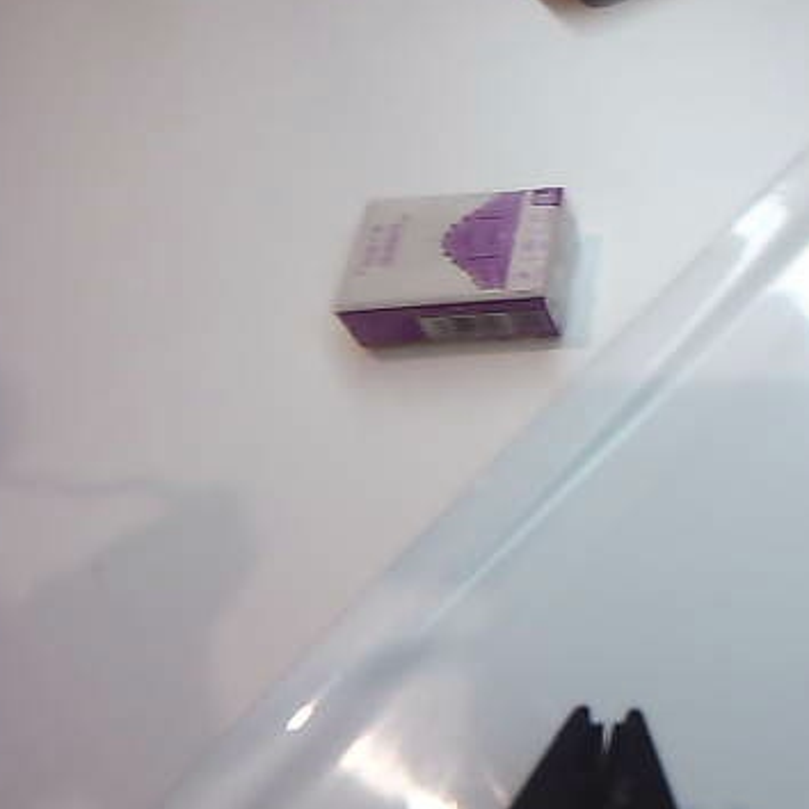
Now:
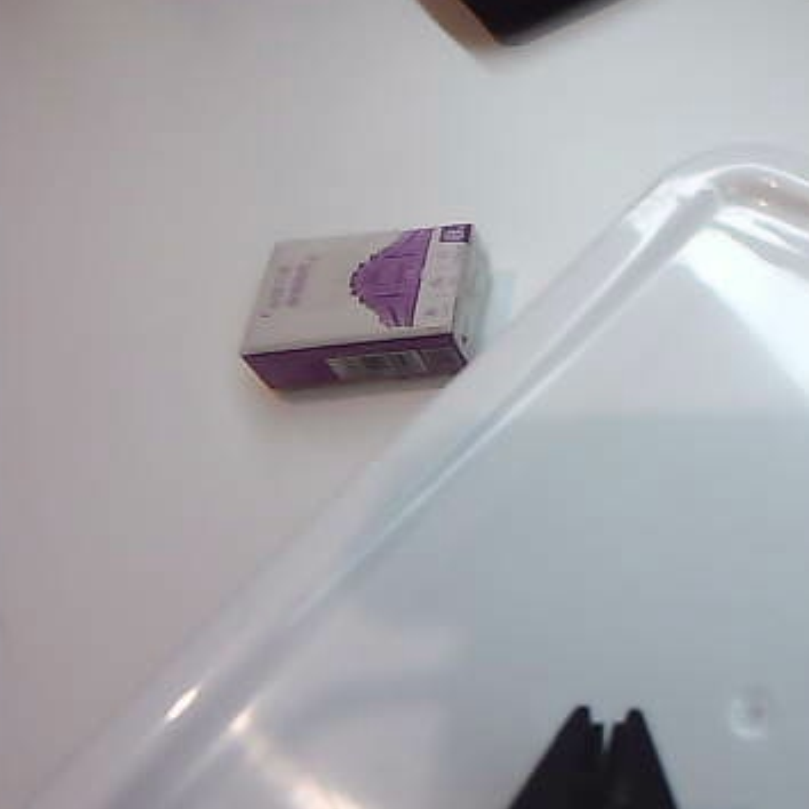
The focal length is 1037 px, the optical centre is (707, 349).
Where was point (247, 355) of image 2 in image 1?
[340, 312]
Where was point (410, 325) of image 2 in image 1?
[502, 287]
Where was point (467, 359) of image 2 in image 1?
[558, 323]
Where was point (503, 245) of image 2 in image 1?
[591, 210]
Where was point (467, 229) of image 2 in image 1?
[558, 193]
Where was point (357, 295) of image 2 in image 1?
[450, 257]
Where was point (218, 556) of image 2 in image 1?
[312, 510]
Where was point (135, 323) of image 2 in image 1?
[228, 276]
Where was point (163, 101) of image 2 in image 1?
[250, 56]
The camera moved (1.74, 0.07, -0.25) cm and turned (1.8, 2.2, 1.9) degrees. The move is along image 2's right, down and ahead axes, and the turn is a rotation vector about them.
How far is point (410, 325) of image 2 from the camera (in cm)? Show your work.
In image 1: (502, 287)
Lens distortion: small
Without the rotation = (502, 287) rotated by (-1.8, -2.2, -1.9) degrees = (459, 327)
Disparity in x = 459 - 410 = 49 px
Pixels from centre = 459 - 707 = -248 px
Depth = (focal length * move right - pixels from centre * move ahead) / disparity = (1037 * 1.74 - (-248) * (-0.25)) / 49 = (1804.38 - 62) / 49 = 1742.38 / 49 = 35.6 cm
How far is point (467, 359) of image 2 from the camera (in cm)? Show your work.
In image 1: (558, 323)
Lens distortion: small
Without the rotation = (558, 323) rotated by (-1.8, -2.2, -1.9) degrees = (517, 361)
Disparity in x = 517 - 467 = 50 px
Pixels from centre = 517 - 707 = -190 px
Depth = (focal length * move right - pixels from centre * move ahead) / disparity = (1037 * 1.74 - (-190) * (-0.25)) / 50 = (1804.38 - 47.5) / 50 = 1756.88 / 50 = 35.1 cm
